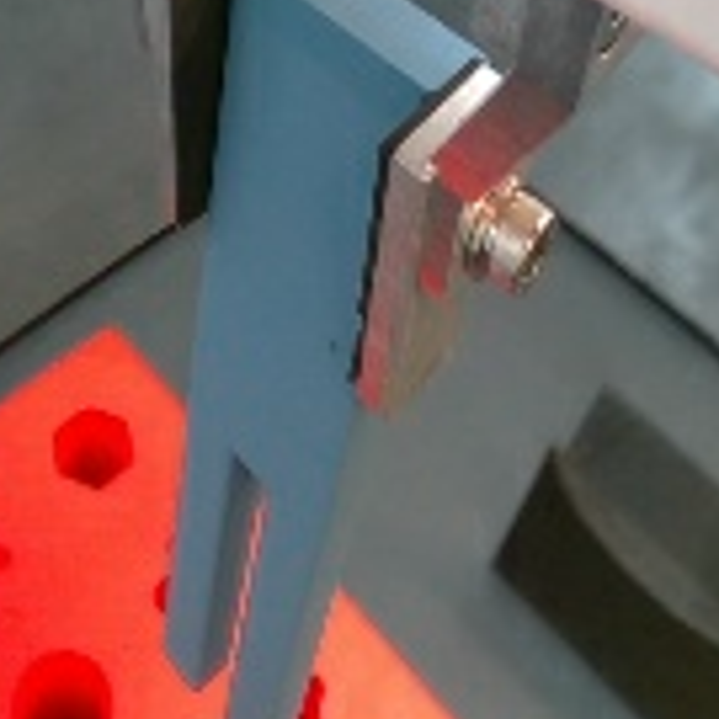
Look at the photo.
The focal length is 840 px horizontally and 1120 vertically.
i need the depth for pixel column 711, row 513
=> Its depth is about 0.463 meters.
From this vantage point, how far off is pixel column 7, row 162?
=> About 0.437 meters.
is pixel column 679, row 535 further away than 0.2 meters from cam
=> Yes.
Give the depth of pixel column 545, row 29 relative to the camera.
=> 0.102 meters from the camera.
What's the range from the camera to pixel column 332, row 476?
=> Roughly 0.156 meters from the viewpoint.
